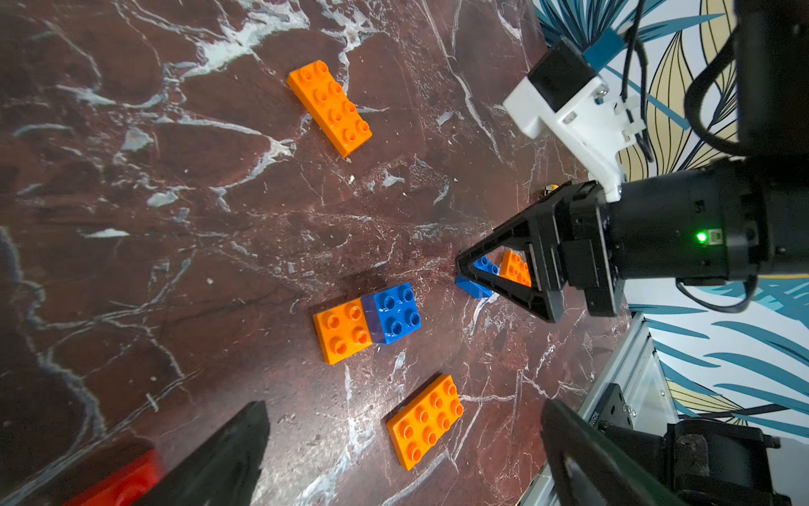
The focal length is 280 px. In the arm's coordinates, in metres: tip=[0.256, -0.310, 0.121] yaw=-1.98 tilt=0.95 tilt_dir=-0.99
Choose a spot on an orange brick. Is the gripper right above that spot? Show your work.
Orange brick: at (316, 88)
Spot straight below the gripper: (299, 378)
Gap right in the picture: about -0.010 m, after correcting for the viewing angle (in raw pixels, the point is right of the landing spot)
Gap up in the picture: about 0.190 m
Picture right, in the arm's axes = (cos(yaw), sin(yaw)) = (cos(-1.98), sin(-1.98)) = (-0.398, -0.917)
Picture up, in the arm's axes = (-sin(yaw), cos(yaw)) = (0.917, -0.398)
Move = gap right * picture right + gap up * picture up = -0.010 * (-0.398, -0.917) + 0.190 * (0.917, -0.398) = (0.178, -0.066) m
Goal = tip + move = (0.256, -0.310) + (0.178, -0.066) = (0.434, -0.376) m
Length of the move = sqrt(0.178^2 + (-0.066)^2) = 0.190 m
Lined up (within 0.02 m)? 0.190 >= 0.02, so no
